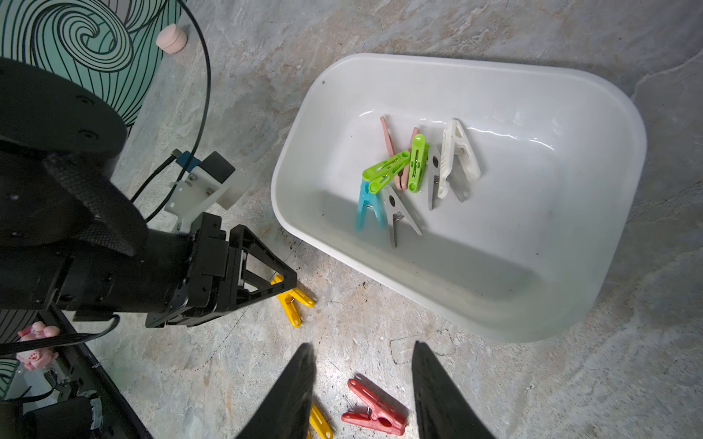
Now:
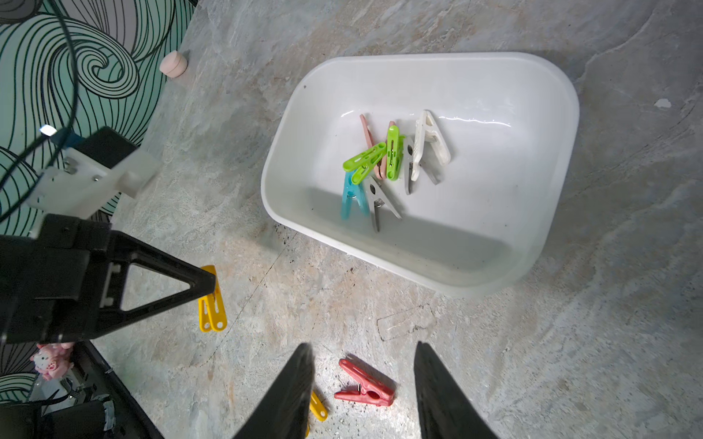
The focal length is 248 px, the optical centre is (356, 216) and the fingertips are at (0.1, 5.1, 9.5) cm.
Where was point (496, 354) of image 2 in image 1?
[519, 390]
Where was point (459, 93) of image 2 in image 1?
[497, 106]
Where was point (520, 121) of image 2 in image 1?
[563, 142]
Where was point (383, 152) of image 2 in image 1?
[406, 162]
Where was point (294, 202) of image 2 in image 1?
[303, 205]
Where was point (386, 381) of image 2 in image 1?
[397, 407]
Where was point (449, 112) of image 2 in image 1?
[480, 124]
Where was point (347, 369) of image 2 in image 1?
[356, 391]
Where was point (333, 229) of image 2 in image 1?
[345, 239]
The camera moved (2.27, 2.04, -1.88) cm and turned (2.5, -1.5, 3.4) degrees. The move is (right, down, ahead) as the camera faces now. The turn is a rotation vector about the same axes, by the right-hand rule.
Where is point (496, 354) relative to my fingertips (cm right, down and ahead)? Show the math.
Same point in image 1: (519, 390)
Lens distortion: small
With the camera's turn undone = (519, 390) rotated by (-2.5, 1.5, -3.4) degrees = (545, 399)
Parallax in x = 545 - 496 = 49 px
Pixels from centre = 545 - 356 = 189 px
Depth = (focal length * move right - pixels from centre * move ahead) / parallax = (248 * 2.27 - 189 * (-1.88)) / 49 = (562.96 - (-355.32)) / 49 = 918.28 / 49 = 18.7 cm
Right of the camera ≈ 10.5 cm
Down from the camera ≈ 9.7 cm
From the fingertips = (right, down, depth) - fingertips = (10.5, 9.7, 18.7) - (0.1, 5.1, 9.5) = (10.4, 4.6, 9.2) cm
Between the fingers? no
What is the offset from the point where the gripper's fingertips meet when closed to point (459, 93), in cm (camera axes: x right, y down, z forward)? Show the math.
Same point in image 1: (497, 106)
Lens distortion: small
With the camera's turn undone = (497, 106) rotated by (-2.5, 1.5, -3.4) degrees = (496, 109)
Parallax in x = 496 - 459 = 37 px
Pixels from centre = 496 - 356 = 140 px
Depth = (focal length * move right - pixels from centre * move ahead) / parallax = (248 * 2.27 - 140 * (-1.88)) / 37 = (562.96 - (-263.2)) / 37 = 826.16 / 37 = 22.3 cm
Right of the camera ≈ 9.2 cm
Down from the camera ≈ -10.3 cm
From the fingertips = (right, down, depth) - fingertips = (9.2, -10.3, 22.3) - (0.1, 5.1, 9.5) = (9.1, -15.4, 12.8) cm
Between the fingers? no
